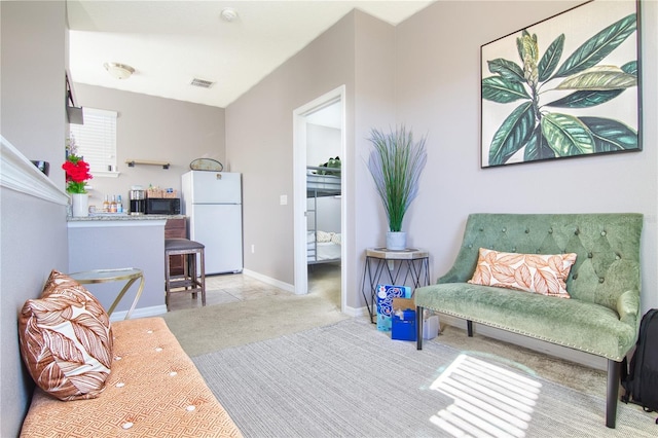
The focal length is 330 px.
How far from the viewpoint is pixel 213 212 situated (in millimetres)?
5027

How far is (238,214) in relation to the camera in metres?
5.24

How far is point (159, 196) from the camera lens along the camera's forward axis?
509cm

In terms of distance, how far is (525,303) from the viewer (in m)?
1.76

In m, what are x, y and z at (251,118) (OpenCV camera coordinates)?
(-1.16, -1.50, 4.93)

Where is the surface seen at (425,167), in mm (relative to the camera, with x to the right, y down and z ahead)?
(864, -467, 2969)

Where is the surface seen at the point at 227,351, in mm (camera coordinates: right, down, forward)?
(-697, 909, 2273)

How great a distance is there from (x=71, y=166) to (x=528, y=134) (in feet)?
11.2

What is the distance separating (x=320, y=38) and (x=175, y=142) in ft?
10.4

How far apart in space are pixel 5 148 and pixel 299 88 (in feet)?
11.0

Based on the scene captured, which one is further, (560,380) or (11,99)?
(11,99)

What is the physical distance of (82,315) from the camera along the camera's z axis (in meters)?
1.15

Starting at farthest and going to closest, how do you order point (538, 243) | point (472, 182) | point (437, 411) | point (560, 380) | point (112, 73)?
1. point (112, 73)
2. point (472, 182)
3. point (538, 243)
4. point (560, 380)
5. point (437, 411)

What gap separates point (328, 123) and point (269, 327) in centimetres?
406

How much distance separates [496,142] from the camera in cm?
246

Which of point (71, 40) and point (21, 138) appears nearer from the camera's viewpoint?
point (21, 138)

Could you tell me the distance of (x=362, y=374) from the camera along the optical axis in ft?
6.27

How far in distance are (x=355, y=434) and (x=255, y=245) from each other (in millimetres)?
3706

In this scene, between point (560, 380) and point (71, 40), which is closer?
point (560, 380)

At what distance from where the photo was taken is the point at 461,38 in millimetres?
2684

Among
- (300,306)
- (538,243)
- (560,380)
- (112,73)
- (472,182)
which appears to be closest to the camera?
(560,380)

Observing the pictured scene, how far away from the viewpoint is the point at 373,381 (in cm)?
183

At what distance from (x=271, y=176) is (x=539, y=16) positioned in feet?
10.4
